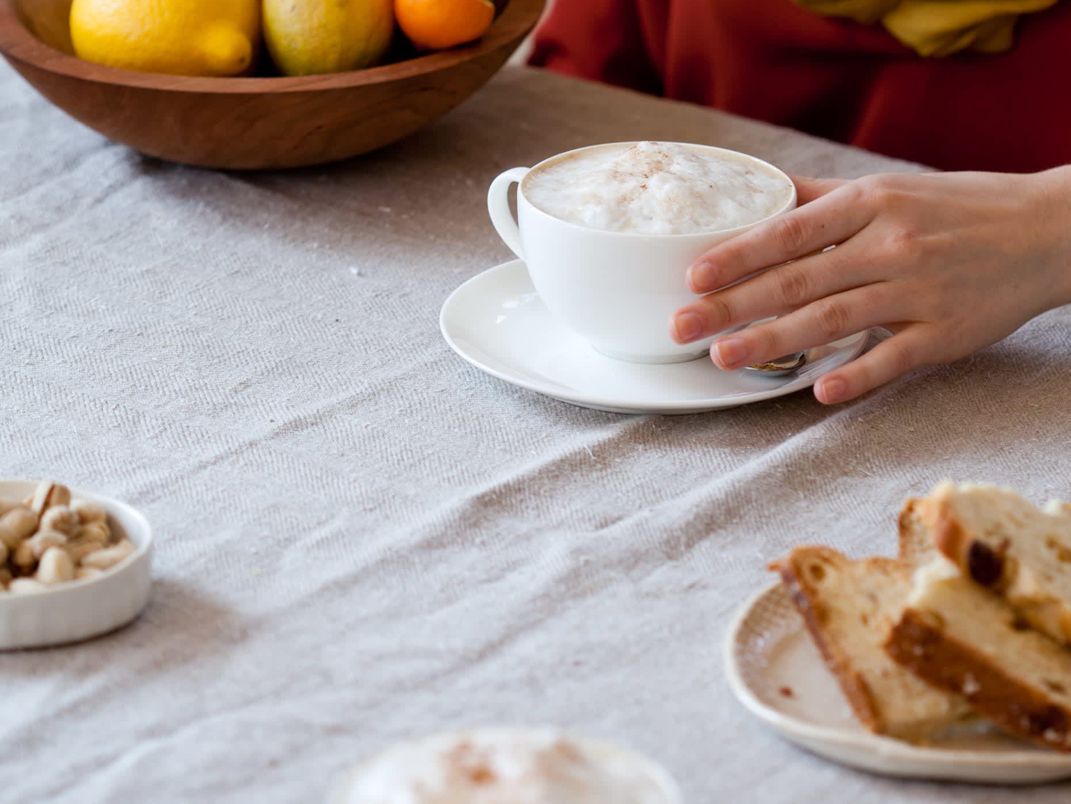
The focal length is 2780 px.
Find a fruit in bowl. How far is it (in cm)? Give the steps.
Position in the image: (166, 12)
Opposite edges: (72, 2), (259, 22)
Span in pixels = sqrt((259 - 72)**2 + (22 - 2)**2) = 188 px
Real span ~ 9.1 cm
Distance from the camera = focal length * real span / span in pixels = 2780 * 9.1 / 188 = 134.6 cm
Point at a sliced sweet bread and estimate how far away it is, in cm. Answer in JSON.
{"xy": [1046, 574], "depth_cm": 95.0}
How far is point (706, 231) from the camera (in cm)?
113.6
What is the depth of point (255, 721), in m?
0.925
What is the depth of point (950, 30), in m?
1.621
